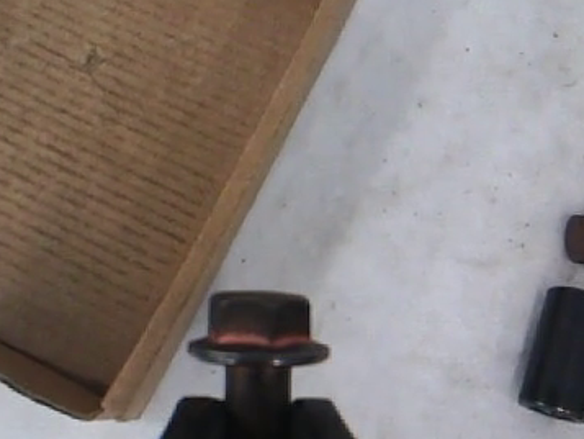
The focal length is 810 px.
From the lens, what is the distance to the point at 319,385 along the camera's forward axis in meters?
0.231

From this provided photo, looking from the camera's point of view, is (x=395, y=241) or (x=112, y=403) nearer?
(x=112, y=403)

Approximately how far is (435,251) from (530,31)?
77mm

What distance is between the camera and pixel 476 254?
24.1 centimetres

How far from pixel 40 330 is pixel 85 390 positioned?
24mm

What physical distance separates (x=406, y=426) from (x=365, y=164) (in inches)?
3.07

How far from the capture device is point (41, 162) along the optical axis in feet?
0.812

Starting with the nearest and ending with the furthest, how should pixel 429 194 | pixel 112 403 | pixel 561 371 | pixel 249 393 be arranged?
pixel 249 393, pixel 112 403, pixel 561 371, pixel 429 194

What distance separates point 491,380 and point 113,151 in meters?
0.131

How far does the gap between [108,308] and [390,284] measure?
0.273 feet

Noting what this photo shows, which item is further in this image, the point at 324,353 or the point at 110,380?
the point at 110,380

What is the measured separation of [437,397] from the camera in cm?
23.0

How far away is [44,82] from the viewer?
10.03 inches

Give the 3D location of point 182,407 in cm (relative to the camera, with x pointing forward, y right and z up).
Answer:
(11.0, -1.5, -2.6)

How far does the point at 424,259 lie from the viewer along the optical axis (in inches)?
9.47

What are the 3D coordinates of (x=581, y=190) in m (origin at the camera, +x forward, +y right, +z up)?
(0.246, 0.085, 0.008)

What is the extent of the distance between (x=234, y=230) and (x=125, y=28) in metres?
0.081

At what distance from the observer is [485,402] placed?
0.754 feet

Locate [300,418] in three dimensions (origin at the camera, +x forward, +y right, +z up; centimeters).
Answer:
(10.7, 0.1, -2.6)

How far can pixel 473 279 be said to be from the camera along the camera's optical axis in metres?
0.239

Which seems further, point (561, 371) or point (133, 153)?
point (133, 153)

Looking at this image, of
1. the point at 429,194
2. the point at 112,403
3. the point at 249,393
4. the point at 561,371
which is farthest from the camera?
the point at 429,194

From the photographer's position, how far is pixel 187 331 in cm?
23.3
